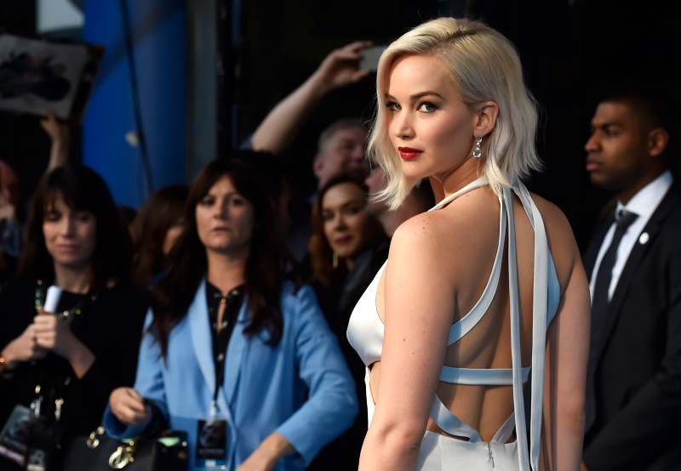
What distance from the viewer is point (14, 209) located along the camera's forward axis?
10664mm

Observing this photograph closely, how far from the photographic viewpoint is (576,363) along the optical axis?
4289 millimetres

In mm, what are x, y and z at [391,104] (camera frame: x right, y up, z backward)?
(100, 258, -4266)

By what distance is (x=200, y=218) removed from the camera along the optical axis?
7.34 meters

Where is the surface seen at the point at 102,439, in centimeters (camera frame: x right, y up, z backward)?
(-72, -62, -652)

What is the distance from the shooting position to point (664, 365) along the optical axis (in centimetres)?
727

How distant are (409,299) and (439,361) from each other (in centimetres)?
12

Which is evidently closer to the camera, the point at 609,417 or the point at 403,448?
the point at 403,448

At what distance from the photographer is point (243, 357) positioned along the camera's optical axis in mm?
6773

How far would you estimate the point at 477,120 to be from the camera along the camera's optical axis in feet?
13.3

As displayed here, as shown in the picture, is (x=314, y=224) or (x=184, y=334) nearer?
(x=184, y=334)

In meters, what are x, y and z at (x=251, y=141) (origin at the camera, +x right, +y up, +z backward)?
(-0.44, 0.47, -10.72)

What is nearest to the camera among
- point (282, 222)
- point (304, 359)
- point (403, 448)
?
point (403, 448)

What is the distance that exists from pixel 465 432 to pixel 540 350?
206 mm

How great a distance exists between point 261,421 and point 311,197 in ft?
14.5

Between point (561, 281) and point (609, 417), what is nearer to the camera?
point (561, 281)

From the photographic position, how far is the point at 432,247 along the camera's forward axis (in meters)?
3.75

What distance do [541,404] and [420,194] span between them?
3.90 m

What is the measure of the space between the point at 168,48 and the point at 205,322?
5.29 m

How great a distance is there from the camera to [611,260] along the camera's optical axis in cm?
817

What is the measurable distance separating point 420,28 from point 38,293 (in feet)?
13.1

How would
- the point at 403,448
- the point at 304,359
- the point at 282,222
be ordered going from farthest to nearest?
the point at 282,222 > the point at 304,359 > the point at 403,448

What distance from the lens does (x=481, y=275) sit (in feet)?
12.6
